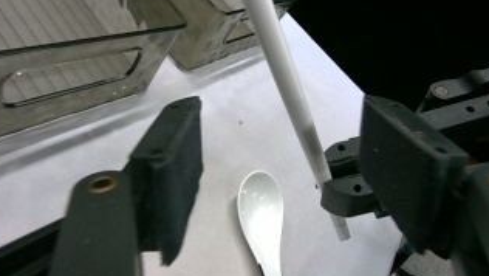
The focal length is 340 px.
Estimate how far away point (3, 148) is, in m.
0.196
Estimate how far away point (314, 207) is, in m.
0.309
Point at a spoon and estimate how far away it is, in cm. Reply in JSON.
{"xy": [259, 196], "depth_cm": 26.0}
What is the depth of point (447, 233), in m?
0.071
